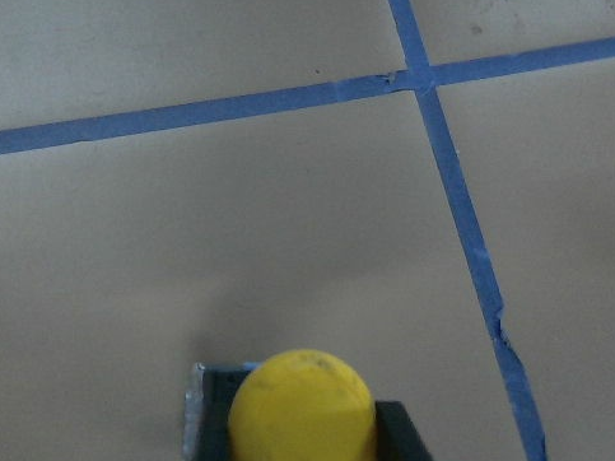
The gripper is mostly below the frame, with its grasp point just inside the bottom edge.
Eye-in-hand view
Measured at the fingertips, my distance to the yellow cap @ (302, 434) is 0.022 m.
